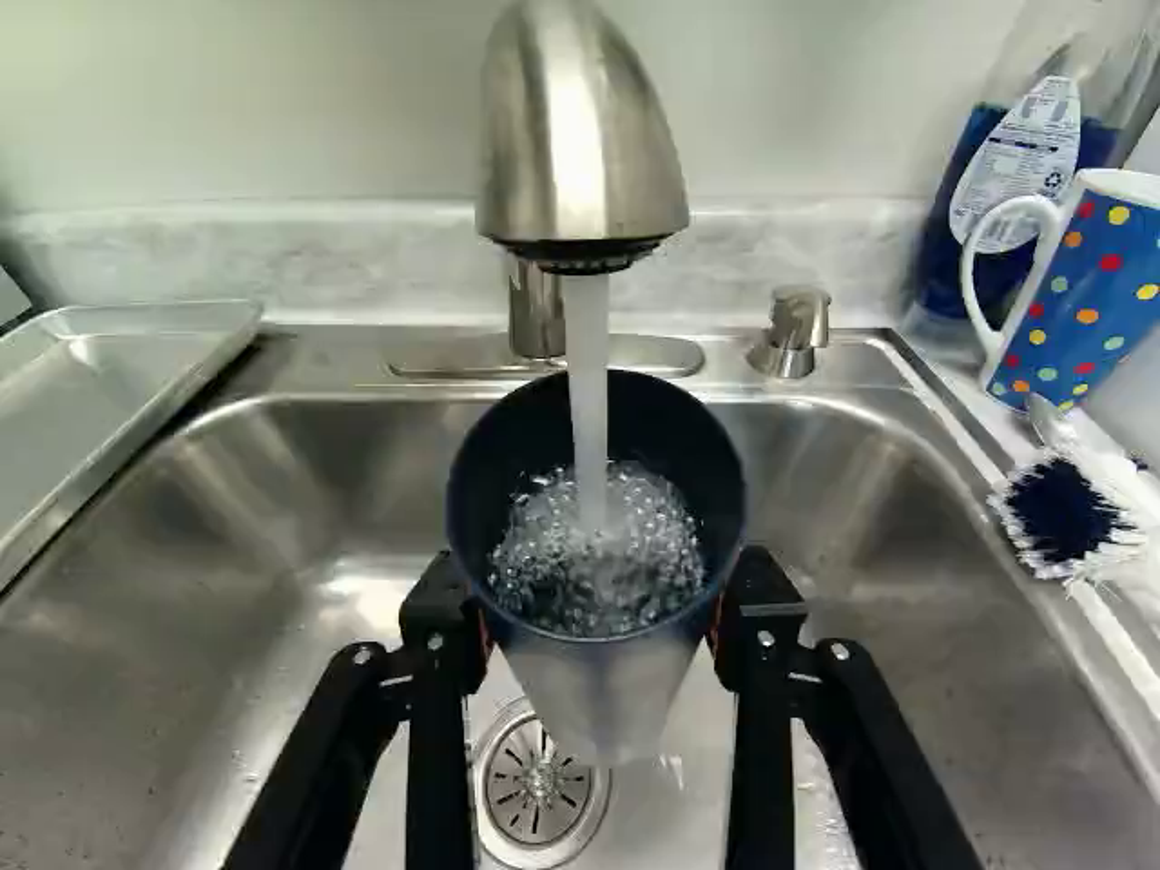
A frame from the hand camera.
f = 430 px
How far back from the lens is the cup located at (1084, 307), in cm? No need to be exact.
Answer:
around 25 cm
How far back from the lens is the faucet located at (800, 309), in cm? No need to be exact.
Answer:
around 31 cm
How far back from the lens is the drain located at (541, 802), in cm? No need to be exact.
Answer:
around 33 cm
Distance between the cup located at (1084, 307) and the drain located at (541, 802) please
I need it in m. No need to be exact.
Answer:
around 0.50 m
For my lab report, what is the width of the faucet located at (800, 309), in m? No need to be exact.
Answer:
around 0.04 m
